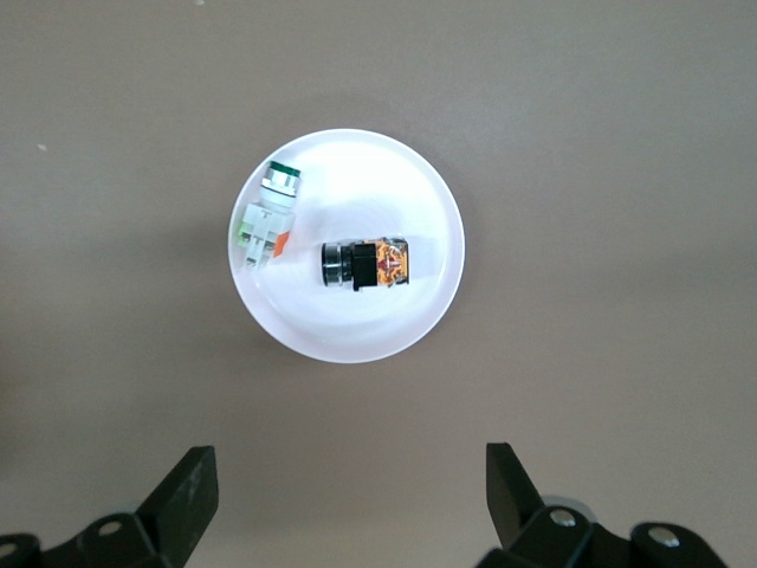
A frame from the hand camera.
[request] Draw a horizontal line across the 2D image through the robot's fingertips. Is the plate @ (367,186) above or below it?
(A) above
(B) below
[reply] A
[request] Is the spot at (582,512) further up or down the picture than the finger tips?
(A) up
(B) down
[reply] B
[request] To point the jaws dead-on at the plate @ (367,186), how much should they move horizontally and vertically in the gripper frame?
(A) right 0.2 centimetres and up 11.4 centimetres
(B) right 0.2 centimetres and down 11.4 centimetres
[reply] A
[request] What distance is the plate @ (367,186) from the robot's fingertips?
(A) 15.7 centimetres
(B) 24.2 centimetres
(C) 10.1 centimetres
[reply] B
